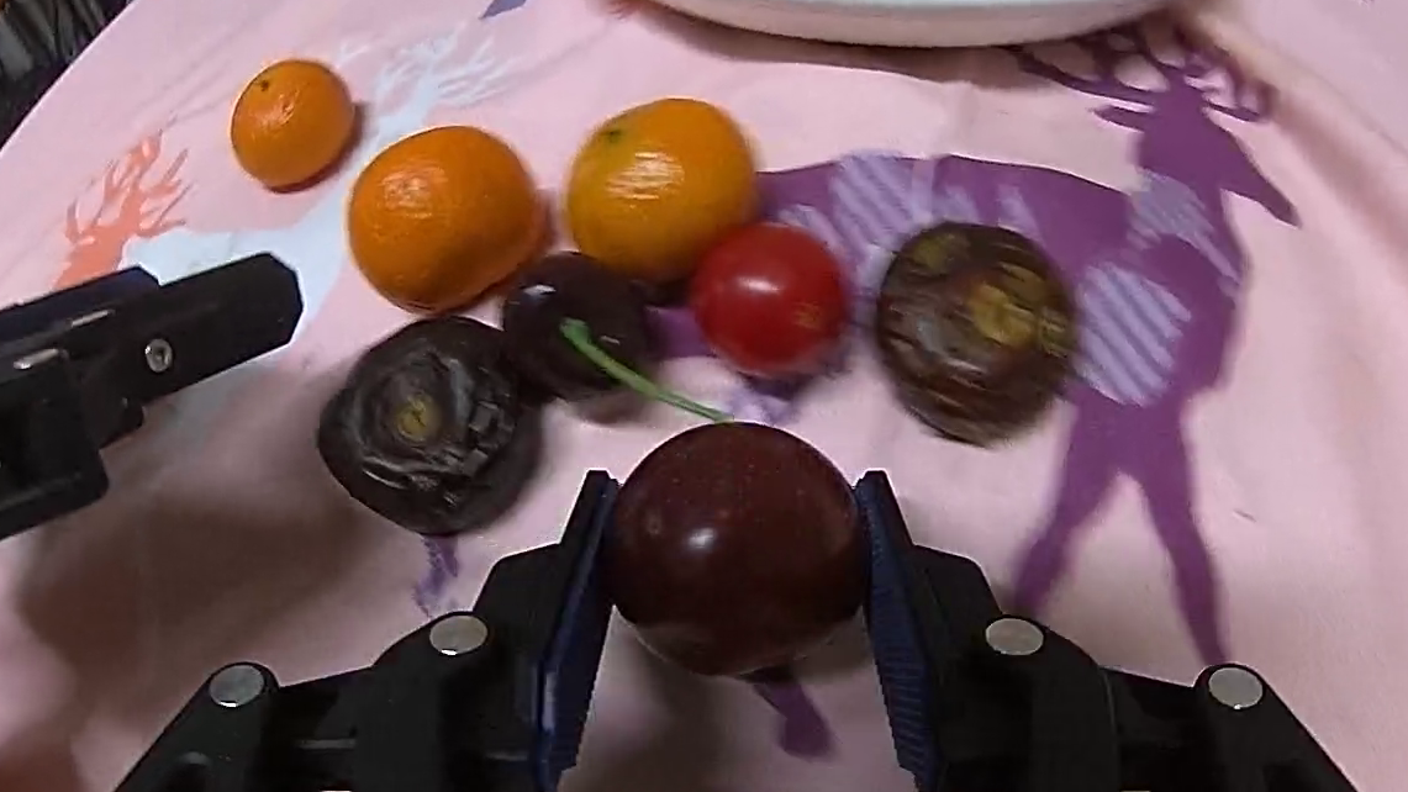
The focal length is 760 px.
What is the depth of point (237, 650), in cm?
12.6
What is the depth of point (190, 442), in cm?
16.1
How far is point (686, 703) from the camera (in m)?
0.116
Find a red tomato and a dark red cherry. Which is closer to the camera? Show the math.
Red tomato: pixel (769, 295), depth ~ 13.6 cm
Dark red cherry: pixel (736, 579), depth ~ 9.6 cm
Comparison: 9.6 < 13.6
Closer: dark red cherry
